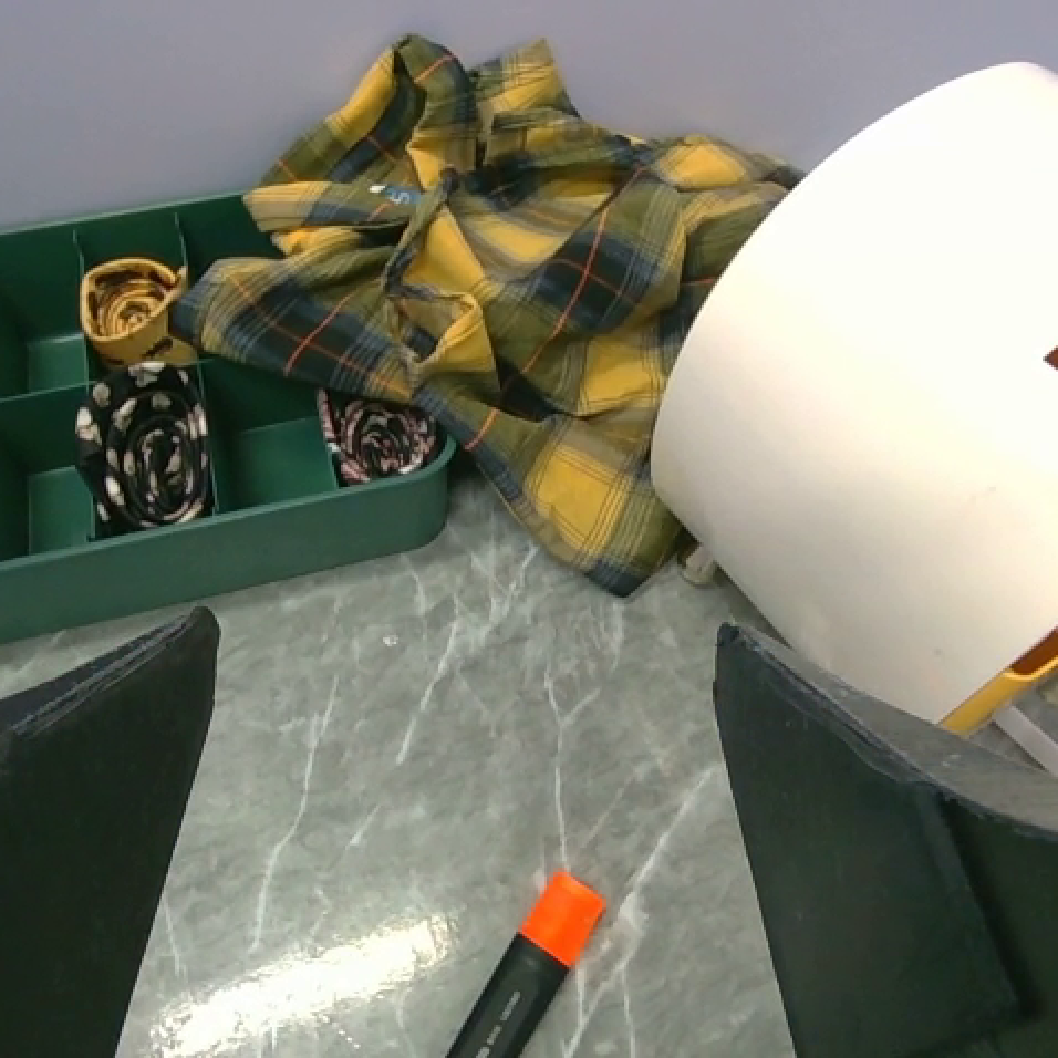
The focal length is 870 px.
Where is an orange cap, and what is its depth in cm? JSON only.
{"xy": [561, 924], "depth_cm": 37.9}
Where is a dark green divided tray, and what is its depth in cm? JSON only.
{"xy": [40, 569], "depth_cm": 39.6}
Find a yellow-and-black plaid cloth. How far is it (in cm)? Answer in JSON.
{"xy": [503, 264], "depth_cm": 47.0}
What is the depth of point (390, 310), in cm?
44.4
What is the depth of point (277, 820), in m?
0.415
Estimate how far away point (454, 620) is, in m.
0.471
